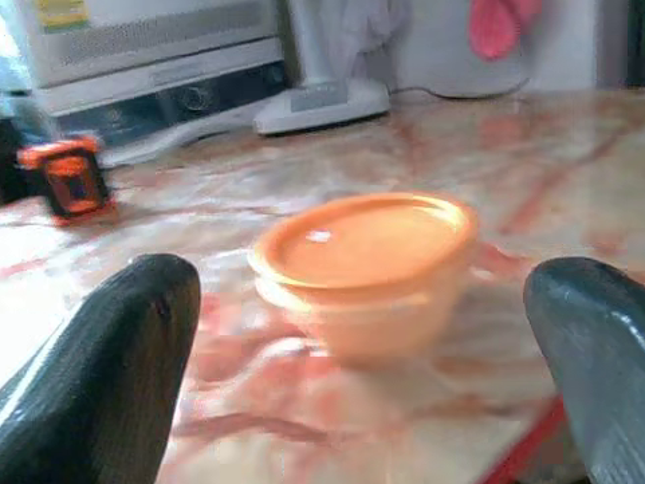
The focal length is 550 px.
> Please estimate how far the surface at [120, 330] lies from the surface at [216, 329].
26 cm
> Please estimate how far the surface at [329, 183] lies from the surface at [429, 278].
33 cm
> Please estimate how far the surface at [364, 276] lies from the surface at [506, 298].
9 cm
> Does the surface at [120, 330] lie farther from the camera than the surface at [429, 278]?
no
> The surface at [150, 286] vs the surface at [506, 298]: is the first one nearer the camera?
yes
> closer to camera: the surface at [216, 329] or the surface at [329, 183]?
the surface at [216, 329]
